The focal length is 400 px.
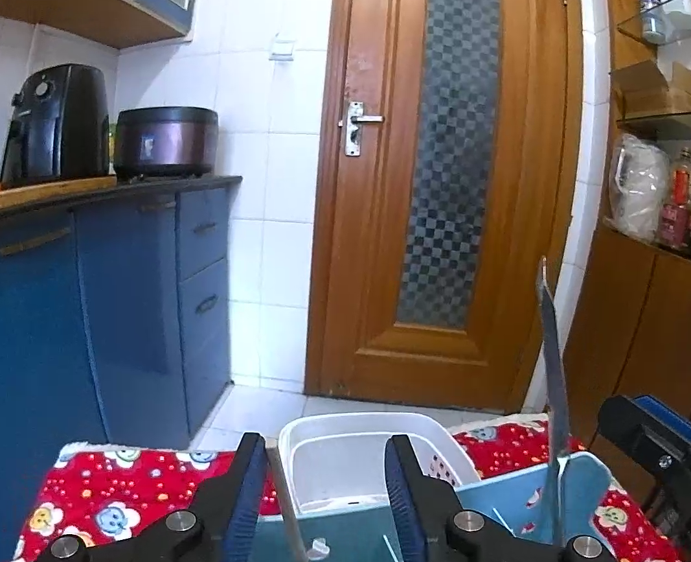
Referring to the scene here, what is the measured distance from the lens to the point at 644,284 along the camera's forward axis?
32.45 inches

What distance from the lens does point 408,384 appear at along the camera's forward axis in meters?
1.421

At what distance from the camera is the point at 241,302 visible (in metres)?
1.401

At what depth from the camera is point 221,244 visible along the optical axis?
125.7 cm

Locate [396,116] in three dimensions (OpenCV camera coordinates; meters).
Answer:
(0.160, -0.524, 1.186)

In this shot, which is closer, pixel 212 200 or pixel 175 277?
pixel 175 277

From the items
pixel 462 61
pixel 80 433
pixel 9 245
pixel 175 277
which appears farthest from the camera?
pixel 462 61

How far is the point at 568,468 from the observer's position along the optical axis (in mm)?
178

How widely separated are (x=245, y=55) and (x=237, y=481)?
1396 millimetres

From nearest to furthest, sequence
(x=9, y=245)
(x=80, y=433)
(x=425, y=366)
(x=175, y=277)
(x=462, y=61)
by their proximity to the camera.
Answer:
(x=9, y=245) → (x=80, y=433) → (x=175, y=277) → (x=462, y=61) → (x=425, y=366)

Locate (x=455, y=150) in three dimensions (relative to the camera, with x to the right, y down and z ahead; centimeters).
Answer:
(35.3, -43.0, 121.5)

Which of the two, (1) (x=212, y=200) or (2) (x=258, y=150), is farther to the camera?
(2) (x=258, y=150)

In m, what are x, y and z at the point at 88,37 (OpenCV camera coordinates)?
(-0.833, -0.866, 0.958)

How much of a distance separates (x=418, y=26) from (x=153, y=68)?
3.004 ft

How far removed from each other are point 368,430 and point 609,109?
1.341 m

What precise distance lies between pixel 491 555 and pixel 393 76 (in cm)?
130.8

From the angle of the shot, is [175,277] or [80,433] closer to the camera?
[80,433]

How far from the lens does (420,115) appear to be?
118.8 centimetres

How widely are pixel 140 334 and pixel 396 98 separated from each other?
0.998m

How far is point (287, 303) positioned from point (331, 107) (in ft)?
2.242

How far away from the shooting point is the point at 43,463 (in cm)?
44.9

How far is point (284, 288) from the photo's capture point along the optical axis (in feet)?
4.534

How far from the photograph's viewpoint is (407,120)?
1.190m
